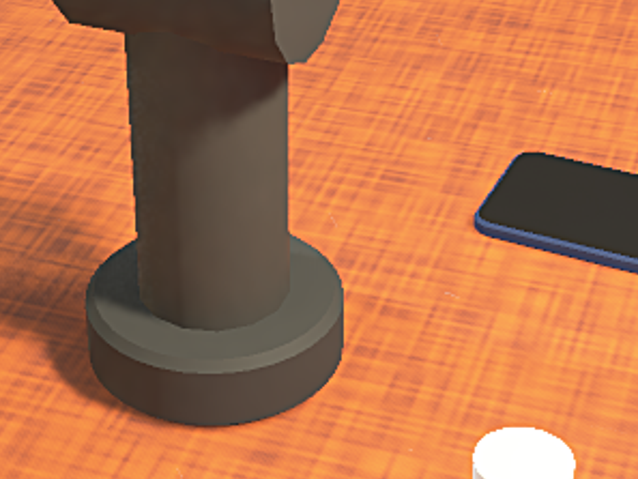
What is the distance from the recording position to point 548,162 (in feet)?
2.998

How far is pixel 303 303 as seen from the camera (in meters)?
0.767

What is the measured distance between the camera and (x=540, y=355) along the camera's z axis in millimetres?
796

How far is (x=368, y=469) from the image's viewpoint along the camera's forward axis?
73.3 cm

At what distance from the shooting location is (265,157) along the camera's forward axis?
28.18 inches

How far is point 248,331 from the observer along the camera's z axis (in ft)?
2.461
